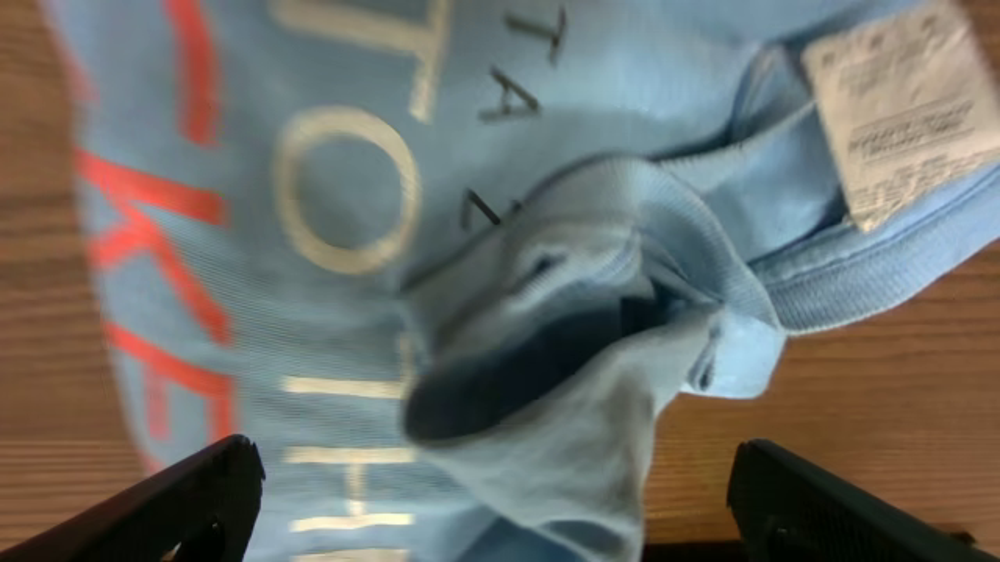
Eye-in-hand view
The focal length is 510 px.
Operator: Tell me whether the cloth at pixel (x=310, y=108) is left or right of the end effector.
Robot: Looks like left.
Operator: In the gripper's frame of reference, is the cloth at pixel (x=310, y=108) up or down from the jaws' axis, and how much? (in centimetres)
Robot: The gripper should go 5.5 centimetres up.
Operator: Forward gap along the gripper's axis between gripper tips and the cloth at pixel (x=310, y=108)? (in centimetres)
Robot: 8.4 centimetres in the pointing direction.
